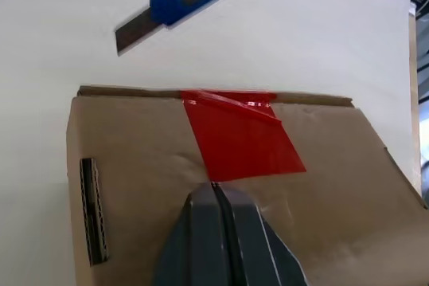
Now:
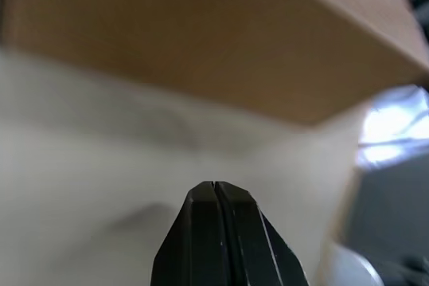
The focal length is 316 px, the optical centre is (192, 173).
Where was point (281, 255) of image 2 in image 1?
on the gripper
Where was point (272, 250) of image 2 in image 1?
on the gripper
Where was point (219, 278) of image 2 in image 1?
on the gripper
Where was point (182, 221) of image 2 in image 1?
on the gripper
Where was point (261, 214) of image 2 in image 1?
on the gripper
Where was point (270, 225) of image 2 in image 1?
on the gripper
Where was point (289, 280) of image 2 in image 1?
on the gripper
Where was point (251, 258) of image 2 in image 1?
on the gripper
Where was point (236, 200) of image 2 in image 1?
on the gripper
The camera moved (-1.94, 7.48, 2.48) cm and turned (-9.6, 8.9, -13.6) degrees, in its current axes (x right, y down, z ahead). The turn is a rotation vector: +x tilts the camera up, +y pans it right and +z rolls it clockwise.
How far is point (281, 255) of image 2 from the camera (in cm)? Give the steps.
Same point in image 1: it moves with the camera, so can't triangulate
Depth by eye ~ 6.5 cm
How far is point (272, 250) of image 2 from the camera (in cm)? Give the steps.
Same point in image 1: it moves with the camera, so can't triangulate
Depth by eye ~ 6.5 cm
